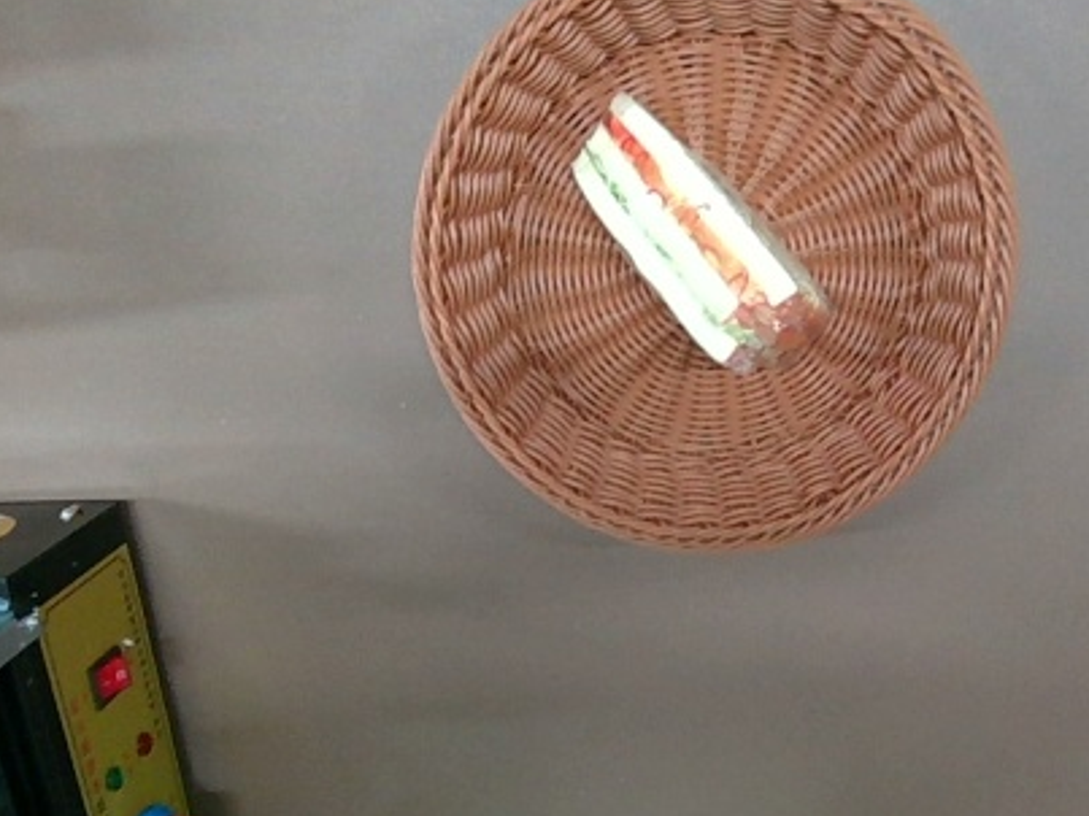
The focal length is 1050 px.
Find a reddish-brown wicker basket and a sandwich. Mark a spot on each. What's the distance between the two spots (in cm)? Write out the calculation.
Reddish-brown wicker basket: at (517, 358), depth ≈ 56.0 cm
Sandwich: at (693, 233), depth ≈ 45.9 cm
Difference across the image ≈ 10.0 cm
Depth difference = 56.0 - 45.9 = 10.1 cm
Distance = √(difference across the image² + depth difference²) = √(10.0² + 10.1²) = 14.2 cm
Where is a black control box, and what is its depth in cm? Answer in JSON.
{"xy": [112, 736], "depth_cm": 58.0}
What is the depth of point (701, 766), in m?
0.676
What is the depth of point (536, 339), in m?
0.563
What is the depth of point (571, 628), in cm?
64.1
